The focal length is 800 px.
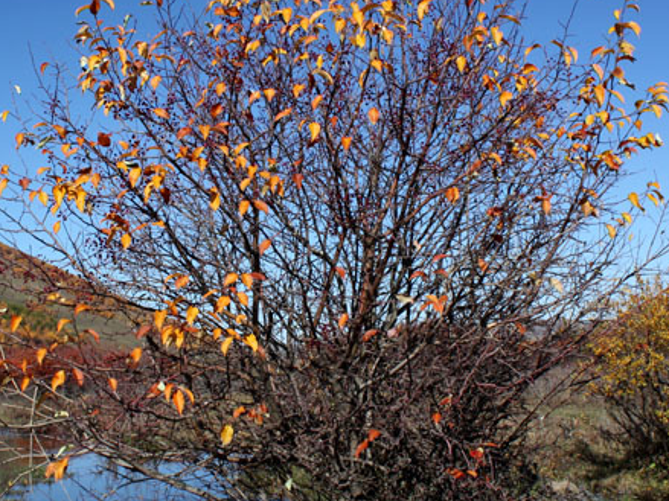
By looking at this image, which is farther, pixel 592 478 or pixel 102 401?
pixel 592 478

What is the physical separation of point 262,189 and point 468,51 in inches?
60.2

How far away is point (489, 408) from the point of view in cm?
530

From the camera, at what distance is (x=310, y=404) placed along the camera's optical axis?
484 centimetres

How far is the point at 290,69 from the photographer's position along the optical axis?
16.6 ft

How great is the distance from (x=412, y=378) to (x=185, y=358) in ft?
4.33

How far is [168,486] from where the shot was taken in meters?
5.29

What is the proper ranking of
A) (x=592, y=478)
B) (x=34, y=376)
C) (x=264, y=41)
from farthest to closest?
(x=592, y=478), (x=264, y=41), (x=34, y=376)

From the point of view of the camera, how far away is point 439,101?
497 cm

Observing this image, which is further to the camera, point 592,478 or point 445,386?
point 592,478

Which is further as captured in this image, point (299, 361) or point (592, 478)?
point (592, 478)

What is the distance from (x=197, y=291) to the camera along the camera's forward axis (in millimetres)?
4808

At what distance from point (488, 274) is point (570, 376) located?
2.65ft

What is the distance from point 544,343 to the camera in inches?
207

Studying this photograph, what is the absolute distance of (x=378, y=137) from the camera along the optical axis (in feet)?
16.2

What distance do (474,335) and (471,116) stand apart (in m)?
1.31

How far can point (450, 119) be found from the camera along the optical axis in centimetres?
504

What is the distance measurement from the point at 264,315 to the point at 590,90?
2428 millimetres

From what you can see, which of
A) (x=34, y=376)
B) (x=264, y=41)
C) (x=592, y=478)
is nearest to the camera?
(x=34, y=376)

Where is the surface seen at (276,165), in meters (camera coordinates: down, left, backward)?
(-0.50, 0.34, -4.72)

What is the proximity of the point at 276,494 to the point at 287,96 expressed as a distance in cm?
259

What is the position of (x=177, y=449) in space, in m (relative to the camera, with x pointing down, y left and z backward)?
(1.20, 0.95, -4.81)

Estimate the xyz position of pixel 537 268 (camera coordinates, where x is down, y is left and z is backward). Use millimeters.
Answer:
(110, -1243, -5090)
